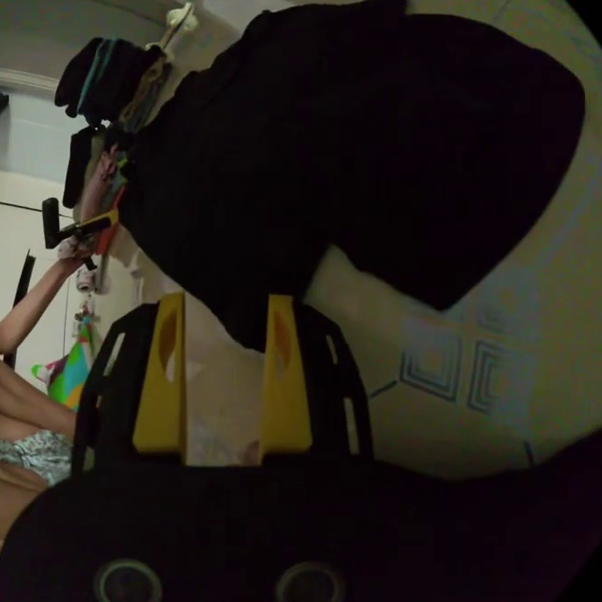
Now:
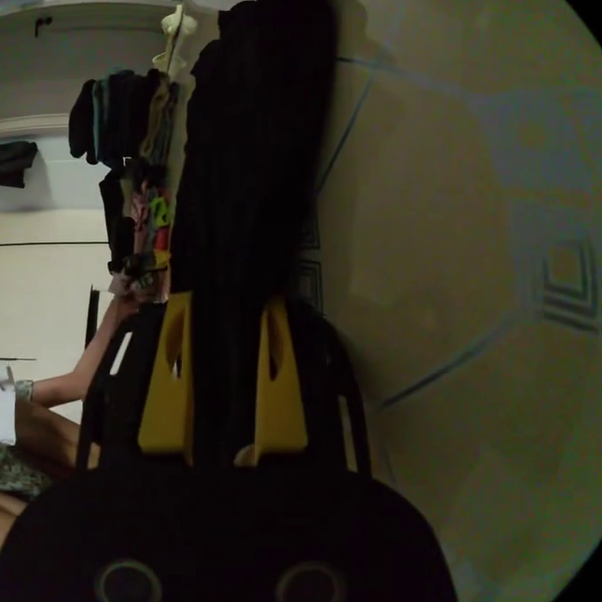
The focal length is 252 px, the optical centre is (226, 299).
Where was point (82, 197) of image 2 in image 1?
[34, 164]
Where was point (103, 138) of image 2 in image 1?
[91, 94]
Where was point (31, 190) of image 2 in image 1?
out of view
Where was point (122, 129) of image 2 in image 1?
[111, 90]
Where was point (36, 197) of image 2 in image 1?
out of view
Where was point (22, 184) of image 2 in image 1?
out of view
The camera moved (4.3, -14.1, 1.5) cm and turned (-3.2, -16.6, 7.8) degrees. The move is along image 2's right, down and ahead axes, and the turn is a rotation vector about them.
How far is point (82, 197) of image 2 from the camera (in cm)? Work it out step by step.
Same point in image 1: (34, 164)
Lens distortion: too large to triangulate
Depth by eye ≈ 194.5 cm
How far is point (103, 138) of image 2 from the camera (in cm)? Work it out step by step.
Same point in image 1: (91, 94)
Lens distortion: too large to triangulate
Depth by eye ≈ 67.4 cm
